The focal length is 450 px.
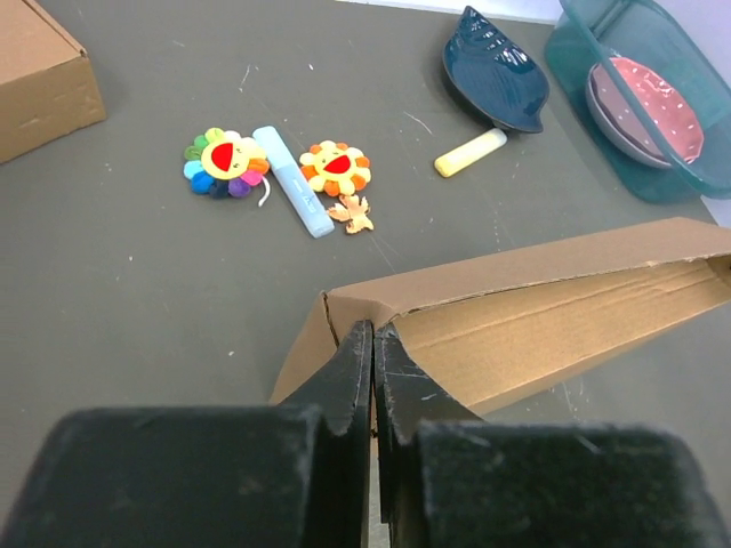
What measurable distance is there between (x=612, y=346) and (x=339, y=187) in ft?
0.888

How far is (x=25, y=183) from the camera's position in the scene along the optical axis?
1.104ft

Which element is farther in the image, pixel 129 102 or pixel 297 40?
pixel 297 40

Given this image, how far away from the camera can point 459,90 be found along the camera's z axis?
1.712 feet

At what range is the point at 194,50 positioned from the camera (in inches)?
17.65

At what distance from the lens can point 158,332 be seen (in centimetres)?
32.4

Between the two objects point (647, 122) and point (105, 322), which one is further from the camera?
point (647, 122)

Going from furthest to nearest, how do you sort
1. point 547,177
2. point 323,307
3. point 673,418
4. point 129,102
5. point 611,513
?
point 547,177, point 673,418, point 129,102, point 323,307, point 611,513

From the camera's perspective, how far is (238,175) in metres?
0.382

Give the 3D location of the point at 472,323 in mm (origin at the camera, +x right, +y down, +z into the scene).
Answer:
(45, 22, 201)

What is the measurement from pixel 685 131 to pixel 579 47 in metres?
0.212

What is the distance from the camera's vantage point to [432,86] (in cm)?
55.3

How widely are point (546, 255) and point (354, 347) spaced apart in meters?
0.143

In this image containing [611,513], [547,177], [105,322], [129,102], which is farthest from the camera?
[547,177]

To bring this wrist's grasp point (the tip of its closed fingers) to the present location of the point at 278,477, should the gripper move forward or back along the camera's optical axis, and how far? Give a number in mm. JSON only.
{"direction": "back", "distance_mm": 118}

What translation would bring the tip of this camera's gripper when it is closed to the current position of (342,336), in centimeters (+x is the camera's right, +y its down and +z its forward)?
(-1.2, 0.3, 1.4)

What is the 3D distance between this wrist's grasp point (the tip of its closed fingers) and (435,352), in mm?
49

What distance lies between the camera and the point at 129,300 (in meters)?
0.326

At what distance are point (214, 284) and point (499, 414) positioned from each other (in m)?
0.266

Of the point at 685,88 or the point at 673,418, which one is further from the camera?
the point at 685,88

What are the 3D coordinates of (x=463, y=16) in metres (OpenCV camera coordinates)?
(0.122, -0.344, 0.588)

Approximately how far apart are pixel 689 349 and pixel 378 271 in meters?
0.384

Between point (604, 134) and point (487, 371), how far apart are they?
552 millimetres

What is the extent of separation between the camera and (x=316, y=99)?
18.78 inches

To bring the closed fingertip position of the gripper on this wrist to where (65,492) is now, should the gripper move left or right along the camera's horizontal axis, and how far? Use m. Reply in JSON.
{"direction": "left", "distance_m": 0.022}

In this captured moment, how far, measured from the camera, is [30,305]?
0.303m

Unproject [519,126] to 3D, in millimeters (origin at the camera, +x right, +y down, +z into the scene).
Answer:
(178, -179, 533)
